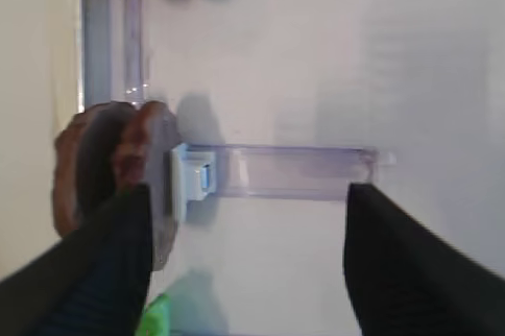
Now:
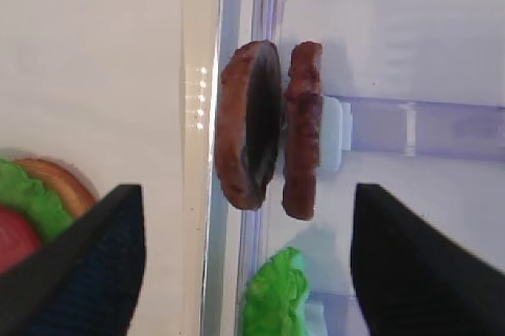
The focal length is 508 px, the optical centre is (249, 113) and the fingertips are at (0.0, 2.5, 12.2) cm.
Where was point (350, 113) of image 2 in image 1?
[212, 162]
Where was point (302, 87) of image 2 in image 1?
[126, 150]
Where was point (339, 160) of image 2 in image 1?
[184, 210]
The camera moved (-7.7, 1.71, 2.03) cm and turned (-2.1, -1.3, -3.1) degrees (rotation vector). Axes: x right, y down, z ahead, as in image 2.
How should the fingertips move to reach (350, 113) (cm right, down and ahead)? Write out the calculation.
Match in image 1: (212, 162)
Lens distortion: small
With the camera's turn undone = (212, 162) rotated by (2.1, 1.3, 3.1) degrees = (222, 141)
Parallax in x = 222 - 350 = -128 px
Pixels from centre = 222 - 249 = -27 px
Depth = (focal length × move right - pixels from centre × move ahead) / parallax = (508 × (-7.7) - (-27) × 2.03) / (-128) = (-3911.6 - (-54.81)) / (-128) = -3856.79 / (-128) = 30.1 cm
Right of the camera = (x - centre x) × depth / focal length = (350 - 249) × 30.1 / 508 = 6.0 cm
Down from the camera = (y - centre y) × depth / focal length = (113 - 113) × 30.1 / 508 = 0.0 cm
Offset = (right, down, depth) - fingertips = (6.0, 0.0, 30.1) - (0.0, 2.5, 12.2) = (6.0, -2.5, 17.9) cm
Between the fingers? no
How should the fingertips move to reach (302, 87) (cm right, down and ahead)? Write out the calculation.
Match in image 1: (126, 150)
Lens distortion: small
With the camera's turn undone = (126, 150) rotated by (2.1, 1.3, 3.1) degrees = (137, 125)
Parallax in x = 137 - 302 = -165 px
Pixels from centre = 137 - 249 = -112 px
Depth = (focal length × move right - pixels from centre × move ahead) / parallax = (508 × (-7.7) - (-112) × 2.03) / (-165) = (-3911.6 - (-227.36)) / (-165) = -3684.24 / (-165) = 22.3 cm
Right of the camera = (x - centre x) × depth / focal length = (302 - 249) × 22.3 / 508 = 2.3 cm
Down from the camera = (y - centre y) × depth / focal length = (87 - 113) × 22.3 / 508 = -1.1 cm
Offset = (right, down, depth) - fingertips = (2.3, -1.1, 22.3) - (0.0, 2.5, 12.2) = (2.3, -3.6, 10.1) cm
Between the fingers? no
